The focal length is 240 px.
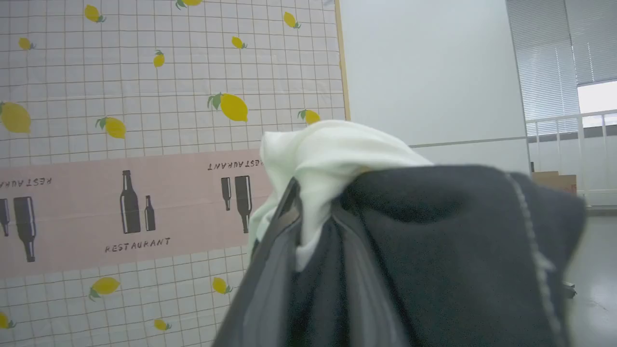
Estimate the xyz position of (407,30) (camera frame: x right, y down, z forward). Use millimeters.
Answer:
(343, -460, 793)

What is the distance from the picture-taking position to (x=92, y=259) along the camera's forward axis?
58.4 centimetres

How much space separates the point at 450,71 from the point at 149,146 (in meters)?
1.00

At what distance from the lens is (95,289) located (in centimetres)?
58.3

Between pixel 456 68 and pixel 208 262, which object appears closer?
pixel 208 262

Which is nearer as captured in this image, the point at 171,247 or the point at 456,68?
the point at 171,247

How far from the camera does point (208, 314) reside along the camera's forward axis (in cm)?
66.9

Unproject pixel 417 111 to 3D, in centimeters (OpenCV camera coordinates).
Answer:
(36.7, -18.0, 77.8)

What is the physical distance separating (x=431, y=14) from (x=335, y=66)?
0.43m

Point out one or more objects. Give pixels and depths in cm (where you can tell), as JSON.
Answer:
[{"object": "garment", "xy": [434, 251]}, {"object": "lemon-print backdrop", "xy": [145, 97], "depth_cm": 64.6}]

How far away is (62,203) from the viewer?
554 mm

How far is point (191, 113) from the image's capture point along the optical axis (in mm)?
681

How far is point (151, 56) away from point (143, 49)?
0.086 feet

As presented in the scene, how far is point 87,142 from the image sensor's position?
59.5 centimetres

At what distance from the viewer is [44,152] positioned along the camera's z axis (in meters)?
0.56

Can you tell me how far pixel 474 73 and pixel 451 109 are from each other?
0.587 feet

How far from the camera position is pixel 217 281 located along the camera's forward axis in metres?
0.68
